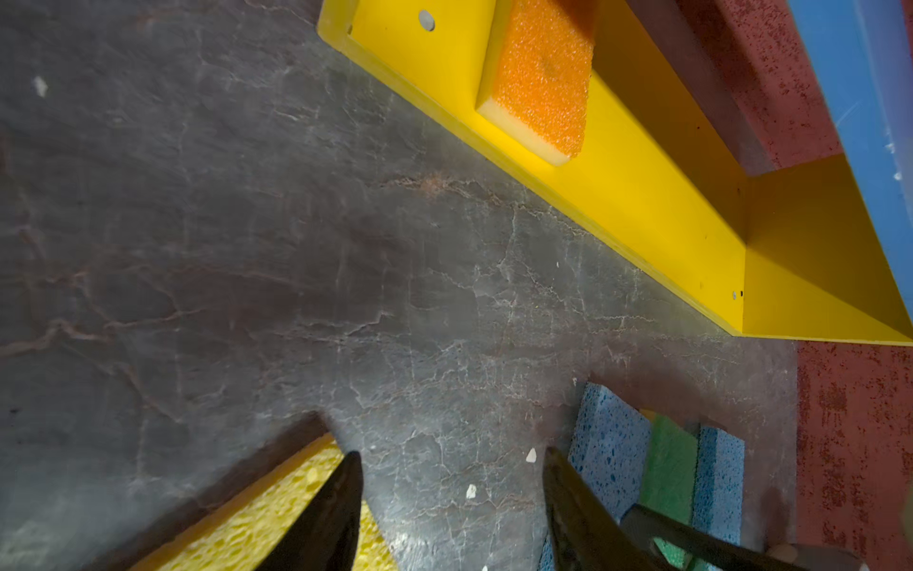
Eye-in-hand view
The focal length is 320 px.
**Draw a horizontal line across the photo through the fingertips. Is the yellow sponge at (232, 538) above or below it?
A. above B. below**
B

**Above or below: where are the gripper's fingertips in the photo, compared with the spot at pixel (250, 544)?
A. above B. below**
A

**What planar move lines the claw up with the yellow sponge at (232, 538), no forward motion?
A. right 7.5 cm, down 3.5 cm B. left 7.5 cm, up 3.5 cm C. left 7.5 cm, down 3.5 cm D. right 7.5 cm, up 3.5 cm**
C

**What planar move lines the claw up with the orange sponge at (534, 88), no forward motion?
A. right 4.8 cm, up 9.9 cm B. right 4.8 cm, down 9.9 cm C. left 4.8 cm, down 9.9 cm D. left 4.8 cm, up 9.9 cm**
A

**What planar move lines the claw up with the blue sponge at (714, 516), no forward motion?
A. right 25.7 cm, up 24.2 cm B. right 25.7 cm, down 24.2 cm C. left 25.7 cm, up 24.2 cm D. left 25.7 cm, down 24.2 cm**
B

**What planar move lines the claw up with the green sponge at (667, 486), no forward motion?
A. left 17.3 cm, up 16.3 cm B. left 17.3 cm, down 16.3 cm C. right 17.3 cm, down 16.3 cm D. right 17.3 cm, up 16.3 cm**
C

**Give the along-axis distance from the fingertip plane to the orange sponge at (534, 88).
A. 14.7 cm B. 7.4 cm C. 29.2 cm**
A

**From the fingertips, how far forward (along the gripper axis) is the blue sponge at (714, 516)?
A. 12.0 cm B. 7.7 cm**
A

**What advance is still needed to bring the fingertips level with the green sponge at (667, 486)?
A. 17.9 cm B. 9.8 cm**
B

